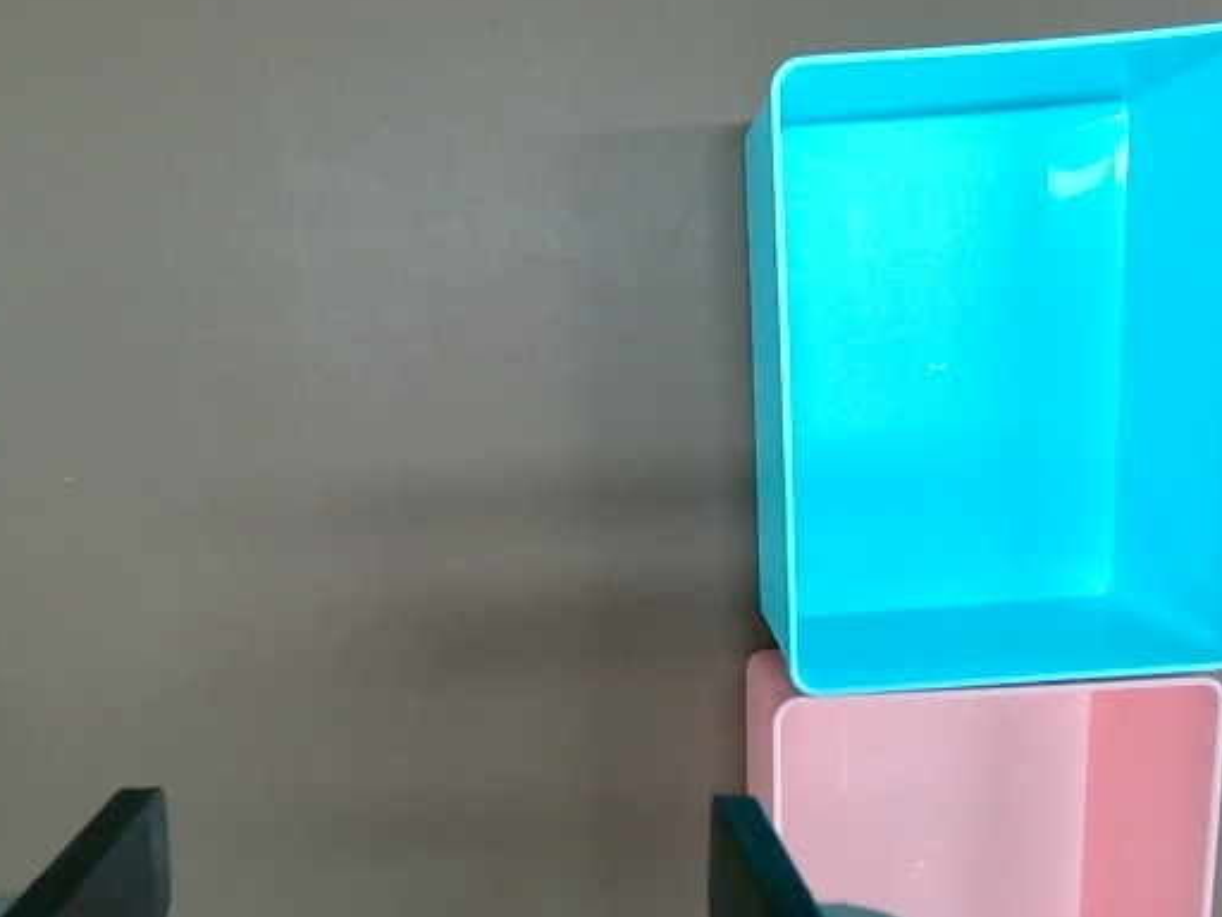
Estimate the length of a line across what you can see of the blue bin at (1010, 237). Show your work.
Actual size: about 32.0 cm
Opposite edges: (1005, 44), (1025, 681)
Size in pixels = sqrt((1025 - 1005)^2 + (681 - 44)^2) = 637 px
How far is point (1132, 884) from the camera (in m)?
0.564
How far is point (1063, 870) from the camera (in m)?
0.605
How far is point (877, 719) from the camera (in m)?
0.591
